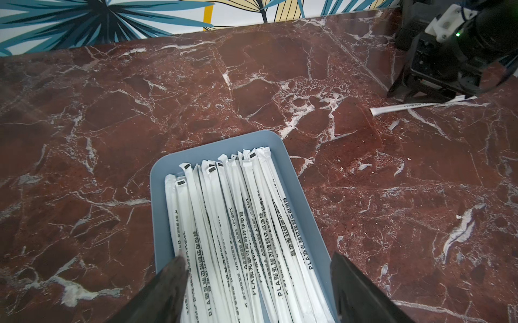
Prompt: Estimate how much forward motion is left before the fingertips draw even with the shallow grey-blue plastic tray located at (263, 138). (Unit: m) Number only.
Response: 0.202

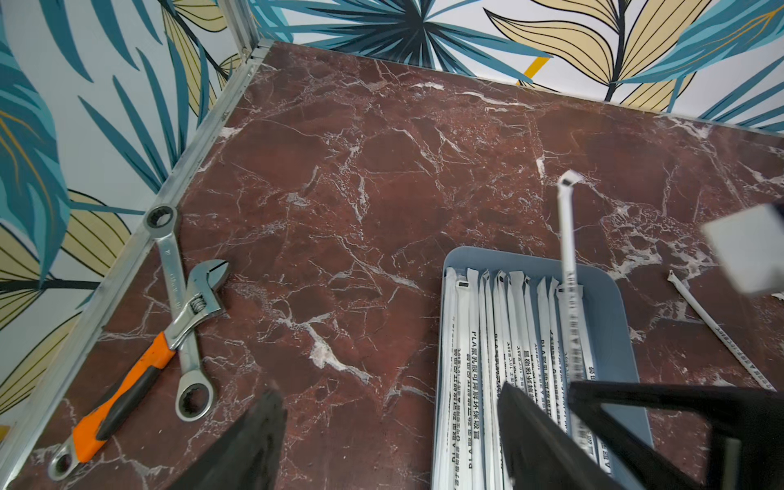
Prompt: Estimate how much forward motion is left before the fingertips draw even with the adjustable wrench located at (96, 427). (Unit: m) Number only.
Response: 0.081

